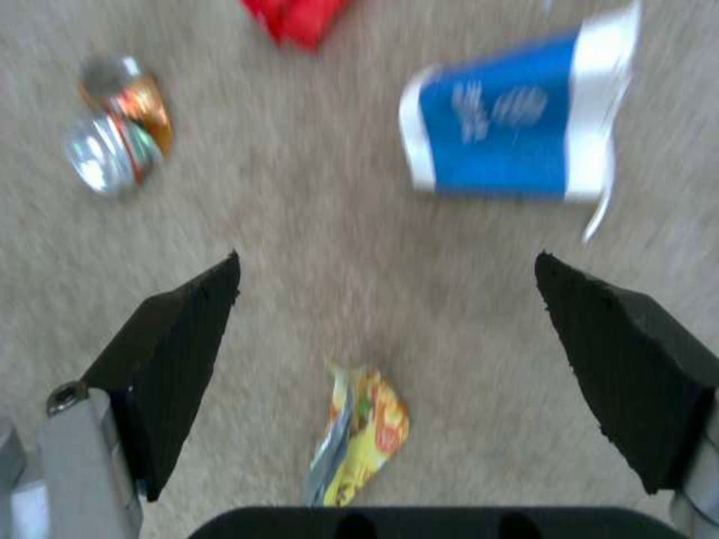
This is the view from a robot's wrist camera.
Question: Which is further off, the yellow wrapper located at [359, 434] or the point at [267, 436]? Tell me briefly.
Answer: The point at [267, 436] is farther.

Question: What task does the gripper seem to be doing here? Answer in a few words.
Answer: Probably picking up litter

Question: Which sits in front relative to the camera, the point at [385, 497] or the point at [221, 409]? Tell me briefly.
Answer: Looks like the point at [385, 497].

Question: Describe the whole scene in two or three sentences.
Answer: A gripper with two dark fingers is open above a beige-grey, carpet-like surface. Scattered on it are a crumpled yellow wrapper, a blue-and-white item, a crushed silver and orange can, and part of something red at the top edge. Nothing is held between the fingers.

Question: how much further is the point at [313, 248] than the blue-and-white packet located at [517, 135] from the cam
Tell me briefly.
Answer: Close to 2.9in.

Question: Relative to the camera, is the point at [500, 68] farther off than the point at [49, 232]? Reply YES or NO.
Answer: NO

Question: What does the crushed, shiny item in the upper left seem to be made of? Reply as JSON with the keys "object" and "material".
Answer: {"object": "crushed can", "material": "metal"}

